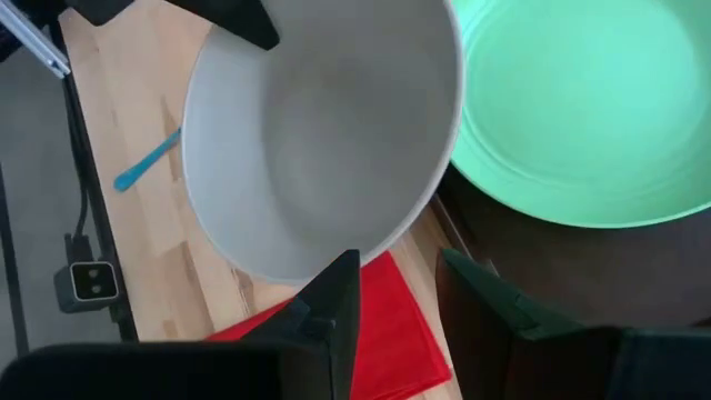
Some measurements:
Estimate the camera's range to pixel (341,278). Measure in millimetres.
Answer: 82 millimetres
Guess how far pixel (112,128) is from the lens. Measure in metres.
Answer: 0.46 metres
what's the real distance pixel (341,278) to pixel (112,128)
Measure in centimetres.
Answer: 50 centimetres
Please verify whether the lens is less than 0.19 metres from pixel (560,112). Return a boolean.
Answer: False
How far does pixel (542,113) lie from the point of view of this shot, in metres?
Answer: 0.29 metres
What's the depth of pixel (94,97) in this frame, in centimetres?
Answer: 48 centimetres
